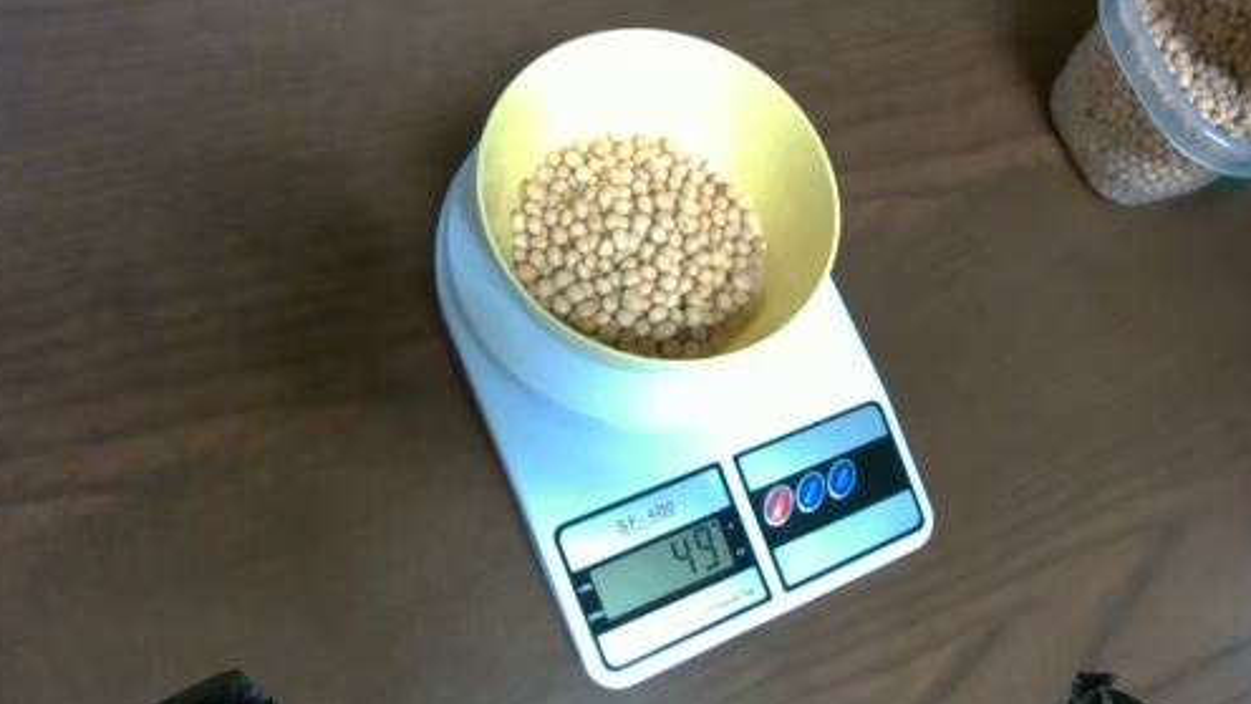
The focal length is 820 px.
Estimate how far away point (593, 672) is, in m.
0.29
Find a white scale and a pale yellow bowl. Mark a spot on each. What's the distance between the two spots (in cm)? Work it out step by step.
White scale: at (722, 493), depth ≈ 30.7 cm
Pale yellow bowl: at (636, 82), depth ≈ 28.8 cm
Offset across the image ≈ 14.9 cm
Depth offset = 30.7 − 28.8 = 1.9 cm
Total distance = √(offset across the image² + depth offset²) = √(14.9² + 1.9²) = 15.0 cm
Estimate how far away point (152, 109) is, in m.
0.32
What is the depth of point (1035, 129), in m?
0.41
